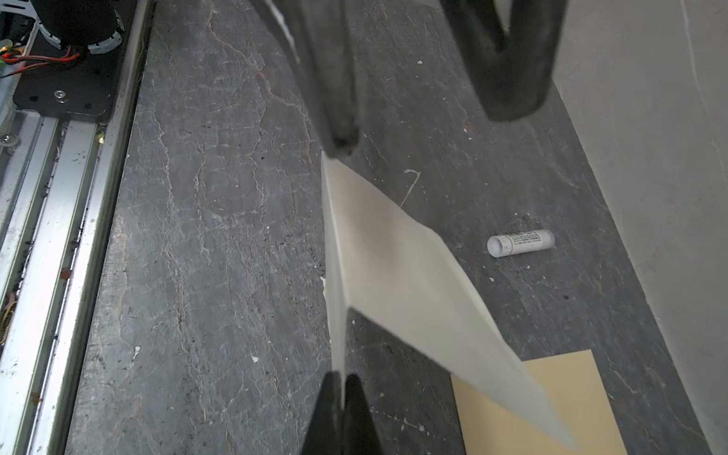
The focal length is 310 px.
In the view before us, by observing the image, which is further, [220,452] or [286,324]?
[286,324]

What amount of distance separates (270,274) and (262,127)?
161mm

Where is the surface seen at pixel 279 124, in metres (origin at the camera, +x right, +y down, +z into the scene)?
(-0.101, -0.114, 0.358)

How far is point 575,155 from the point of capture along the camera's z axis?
1.909ft

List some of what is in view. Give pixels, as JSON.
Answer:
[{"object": "letter", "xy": [399, 257]}]

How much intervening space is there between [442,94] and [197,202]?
0.392 m

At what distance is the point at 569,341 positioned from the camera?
0.421m

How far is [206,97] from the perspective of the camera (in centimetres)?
33.2

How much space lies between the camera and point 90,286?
0.789ft

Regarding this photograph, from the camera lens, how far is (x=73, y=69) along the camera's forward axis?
0.905 ft

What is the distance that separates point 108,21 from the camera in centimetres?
28.2

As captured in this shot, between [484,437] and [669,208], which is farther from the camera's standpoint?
[669,208]

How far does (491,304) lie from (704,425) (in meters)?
0.358

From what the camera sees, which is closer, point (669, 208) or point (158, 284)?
point (158, 284)

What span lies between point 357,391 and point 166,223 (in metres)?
0.264

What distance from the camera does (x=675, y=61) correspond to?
20.00 inches

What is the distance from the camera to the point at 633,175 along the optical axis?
0.552 metres

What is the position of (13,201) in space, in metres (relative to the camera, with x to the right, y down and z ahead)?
(-0.284, -0.020, 0.233)
